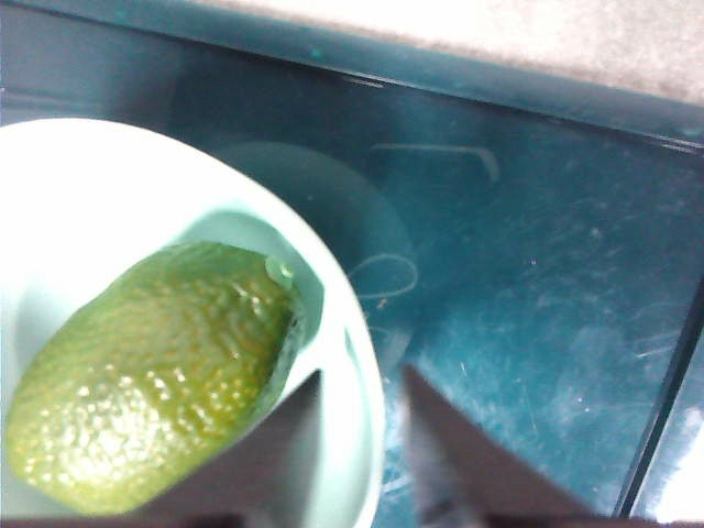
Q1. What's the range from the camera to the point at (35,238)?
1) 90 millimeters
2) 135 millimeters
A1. 2

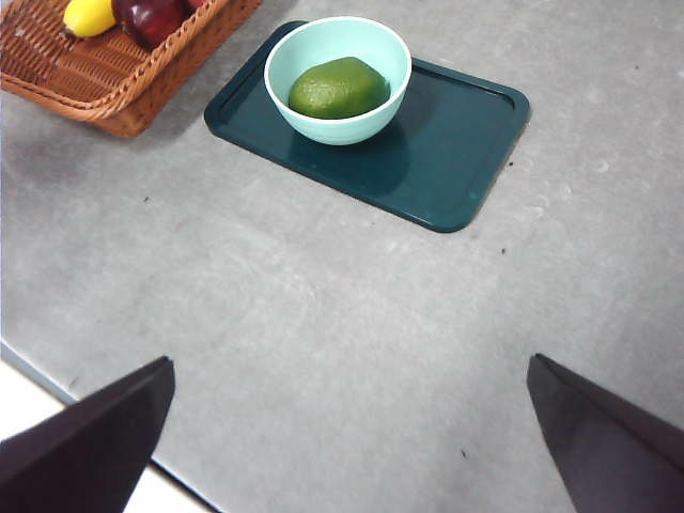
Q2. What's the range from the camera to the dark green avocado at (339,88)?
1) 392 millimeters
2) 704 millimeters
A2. 1

